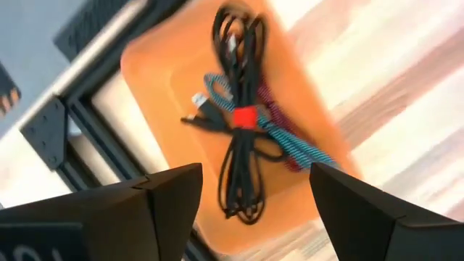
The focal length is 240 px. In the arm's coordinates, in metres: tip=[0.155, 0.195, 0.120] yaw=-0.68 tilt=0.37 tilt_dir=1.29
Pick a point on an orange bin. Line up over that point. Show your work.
Orange bin: at (170, 57)
Where the gripper would land: (263, 151)
Error right in the image ~ -0.096 m
Error up in the image ~ 0.096 m
Image right, in the arm's axes = (cos(yaw), sin(yaw)) = (cos(-0.68), sin(-0.68)) = (0.778, -0.629)
Image up, in the arm's axes = (-sin(yaw), cos(yaw)) = (0.629, 0.778)
Move = error right * image right + error up * image up = -0.096 * (0.778, -0.629) + 0.096 * (0.629, 0.778) = (-0.014, 0.135) m
Goal = tip + move = (0.155, 0.195) + (-0.014, 0.135) = (0.141, 0.330) m
Length of the move = sqrt((-0.014)**2 + 0.135**2) = 0.136 m
Lined up before moving (within 0.02 m)? 0.136 >= 0.02, so no
